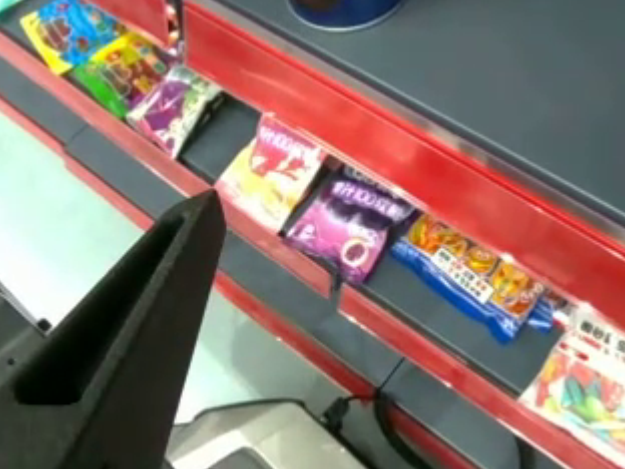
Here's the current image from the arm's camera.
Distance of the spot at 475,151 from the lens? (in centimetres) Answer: Around 28.1 centimetres.
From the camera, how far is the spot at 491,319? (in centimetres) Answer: Around 64.1 centimetres.
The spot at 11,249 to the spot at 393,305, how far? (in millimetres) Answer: Around 1085 millimetres.
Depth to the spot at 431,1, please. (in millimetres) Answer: Around 330 millimetres.
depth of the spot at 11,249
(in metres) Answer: Around 1.514 metres.
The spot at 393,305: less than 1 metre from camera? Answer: Yes.
